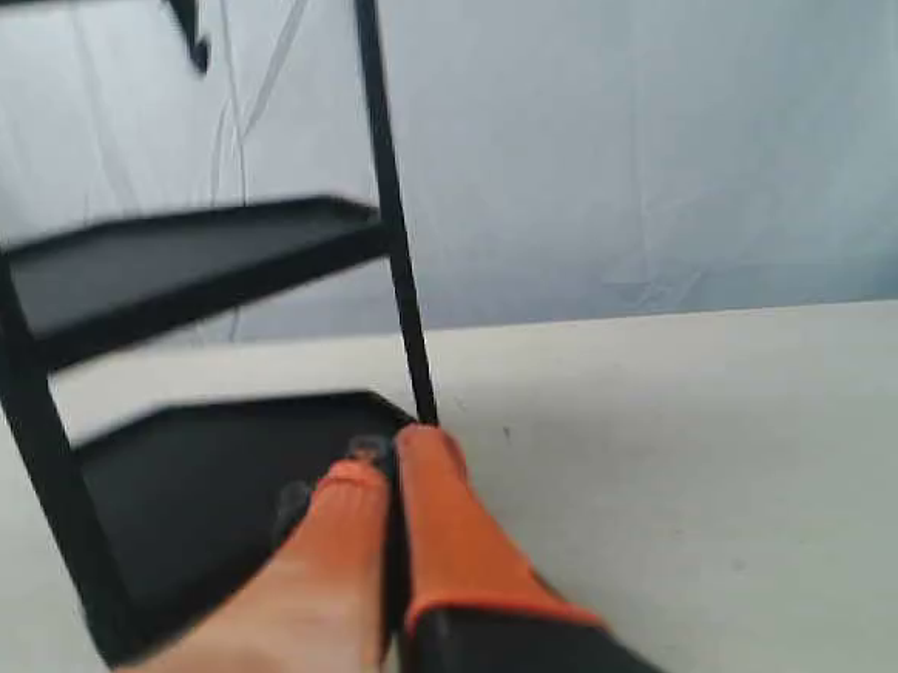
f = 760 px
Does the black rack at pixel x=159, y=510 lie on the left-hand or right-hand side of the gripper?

left

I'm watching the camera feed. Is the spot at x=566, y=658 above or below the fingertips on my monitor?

below

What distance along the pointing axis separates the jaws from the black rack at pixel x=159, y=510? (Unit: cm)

33.6

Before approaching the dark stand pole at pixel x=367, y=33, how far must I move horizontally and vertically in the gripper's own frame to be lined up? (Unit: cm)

left 1.4, up 5.6

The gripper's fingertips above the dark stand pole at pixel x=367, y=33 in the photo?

no

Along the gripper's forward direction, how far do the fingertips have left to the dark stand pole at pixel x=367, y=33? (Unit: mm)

334

